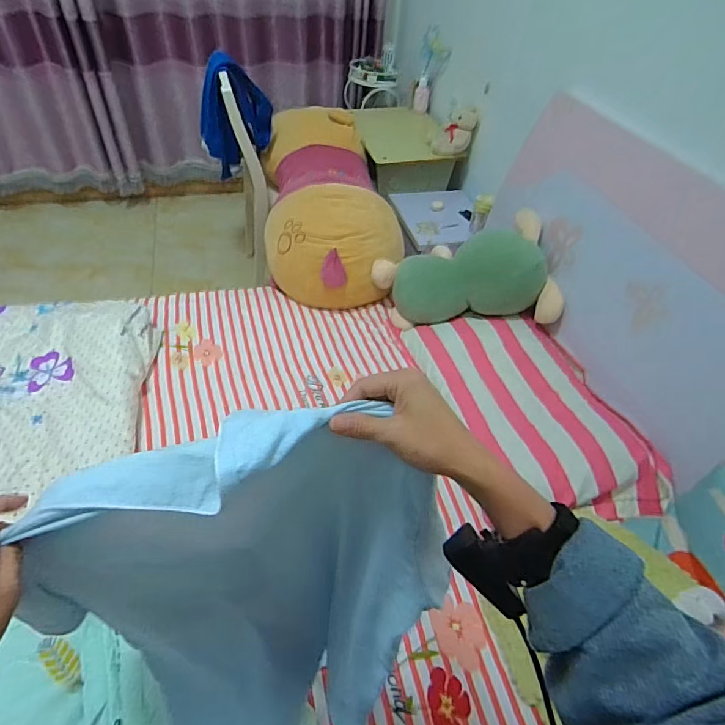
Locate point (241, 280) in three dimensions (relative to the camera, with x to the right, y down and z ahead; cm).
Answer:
(-58.4, -40.1, 219.3)

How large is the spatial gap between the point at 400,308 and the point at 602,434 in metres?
0.68

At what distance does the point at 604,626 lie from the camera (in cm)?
30.7

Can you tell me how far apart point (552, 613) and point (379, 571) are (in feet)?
0.65

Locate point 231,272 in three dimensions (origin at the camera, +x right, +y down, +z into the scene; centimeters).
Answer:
(-65.2, -44.8, 225.4)

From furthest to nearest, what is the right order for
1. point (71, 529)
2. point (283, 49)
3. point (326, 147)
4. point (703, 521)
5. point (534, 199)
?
point (283, 49), point (326, 147), point (534, 199), point (703, 521), point (71, 529)

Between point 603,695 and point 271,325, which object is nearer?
point 603,695

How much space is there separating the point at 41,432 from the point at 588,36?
1.87 meters

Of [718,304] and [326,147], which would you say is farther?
[326,147]

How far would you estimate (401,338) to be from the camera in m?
1.47

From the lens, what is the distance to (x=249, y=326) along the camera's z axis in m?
1.48

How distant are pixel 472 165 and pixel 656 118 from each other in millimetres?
915

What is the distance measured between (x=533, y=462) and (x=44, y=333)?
4.386 feet

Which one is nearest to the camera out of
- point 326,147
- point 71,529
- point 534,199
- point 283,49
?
point 71,529

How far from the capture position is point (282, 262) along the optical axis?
146.9 cm

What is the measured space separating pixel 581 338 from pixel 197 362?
44.81 inches

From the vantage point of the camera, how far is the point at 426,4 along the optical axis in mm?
2187

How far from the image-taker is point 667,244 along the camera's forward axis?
1095 mm

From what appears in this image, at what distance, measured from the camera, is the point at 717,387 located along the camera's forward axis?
3.435 ft

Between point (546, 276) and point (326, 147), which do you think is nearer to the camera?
point (546, 276)

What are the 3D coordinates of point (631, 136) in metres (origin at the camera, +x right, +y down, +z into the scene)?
(0.716, -0.605, 1.215)

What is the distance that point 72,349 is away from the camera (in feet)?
4.00

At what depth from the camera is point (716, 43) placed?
3.388 feet
